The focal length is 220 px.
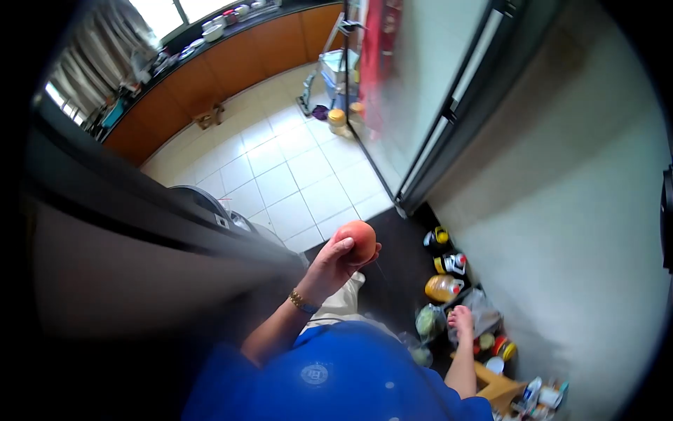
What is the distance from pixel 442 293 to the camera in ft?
3.93

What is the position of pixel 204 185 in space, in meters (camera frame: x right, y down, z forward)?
(-1.319, -0.293, 1.647)

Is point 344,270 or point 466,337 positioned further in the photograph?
point 466,337

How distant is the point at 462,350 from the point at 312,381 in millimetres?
502

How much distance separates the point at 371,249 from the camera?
0.39 m

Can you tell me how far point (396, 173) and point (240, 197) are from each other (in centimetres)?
128.8

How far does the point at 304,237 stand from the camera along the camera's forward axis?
154.8cm

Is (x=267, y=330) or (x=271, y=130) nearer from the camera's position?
(x=267, y=330)

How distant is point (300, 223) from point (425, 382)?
143.2cm

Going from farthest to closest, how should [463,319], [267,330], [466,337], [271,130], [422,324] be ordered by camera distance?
1. [271,130]
2. [422,324]
3. [463,319]
4. [466,337]
5. [267,330]

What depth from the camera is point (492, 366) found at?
929mm

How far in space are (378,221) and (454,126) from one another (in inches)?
40.30

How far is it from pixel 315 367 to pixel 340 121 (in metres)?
1.81

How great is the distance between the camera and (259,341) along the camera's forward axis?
33.6 cm

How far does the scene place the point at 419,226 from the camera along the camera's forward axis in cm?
156.1

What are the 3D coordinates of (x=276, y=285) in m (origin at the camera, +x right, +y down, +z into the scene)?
(-0.344, 0.323, 0.961)

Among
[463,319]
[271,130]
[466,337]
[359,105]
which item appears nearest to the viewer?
[466,337]

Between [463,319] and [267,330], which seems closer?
[267,330]

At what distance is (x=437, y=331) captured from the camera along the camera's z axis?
1221 mm

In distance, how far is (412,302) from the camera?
1.43m

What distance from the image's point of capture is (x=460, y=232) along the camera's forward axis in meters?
1.21

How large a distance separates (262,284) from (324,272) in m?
0.69

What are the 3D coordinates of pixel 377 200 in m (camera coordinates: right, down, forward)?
(0.219, -0.132, 1.597)
